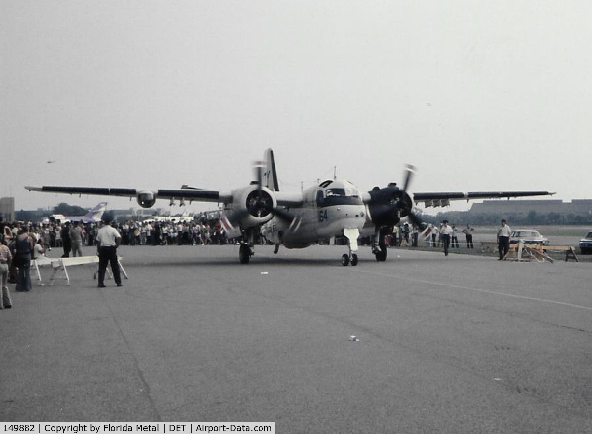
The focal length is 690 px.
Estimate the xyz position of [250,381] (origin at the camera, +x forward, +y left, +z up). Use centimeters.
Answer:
(709, 47, -170)

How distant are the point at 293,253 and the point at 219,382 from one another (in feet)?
99.0

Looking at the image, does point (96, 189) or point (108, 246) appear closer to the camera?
point (108, 246)

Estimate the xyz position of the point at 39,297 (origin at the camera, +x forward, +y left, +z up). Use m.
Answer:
(16.08, 6.02, -1.88)

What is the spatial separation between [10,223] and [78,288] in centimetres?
889

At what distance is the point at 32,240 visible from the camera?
861 inches

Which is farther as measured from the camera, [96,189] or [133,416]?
[96,189]

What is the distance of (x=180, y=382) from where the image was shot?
7051 millimetres

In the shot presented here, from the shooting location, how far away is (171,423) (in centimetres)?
556

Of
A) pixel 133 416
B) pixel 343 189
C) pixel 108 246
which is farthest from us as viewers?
pixel 343 189

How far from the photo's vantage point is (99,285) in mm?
18250

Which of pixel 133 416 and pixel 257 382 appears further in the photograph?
pixel 257 382

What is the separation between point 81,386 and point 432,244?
42.8 m

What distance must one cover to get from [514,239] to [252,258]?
16.8 meters

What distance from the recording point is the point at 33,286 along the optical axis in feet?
63.3

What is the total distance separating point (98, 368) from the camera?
7770 millimetres

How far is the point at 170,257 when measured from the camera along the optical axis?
34.0 m

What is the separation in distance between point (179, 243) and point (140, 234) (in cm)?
377

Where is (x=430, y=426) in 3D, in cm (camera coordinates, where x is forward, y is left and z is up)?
(549, -108, -168)

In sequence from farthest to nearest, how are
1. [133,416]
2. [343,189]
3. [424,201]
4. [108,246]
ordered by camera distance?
[424,201] → [343,189] → [108,246] → [133,416]

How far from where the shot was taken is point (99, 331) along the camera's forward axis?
10508 millimetres

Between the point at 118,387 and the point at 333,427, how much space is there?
2456 mm

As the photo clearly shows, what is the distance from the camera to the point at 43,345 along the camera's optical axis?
9.34 m
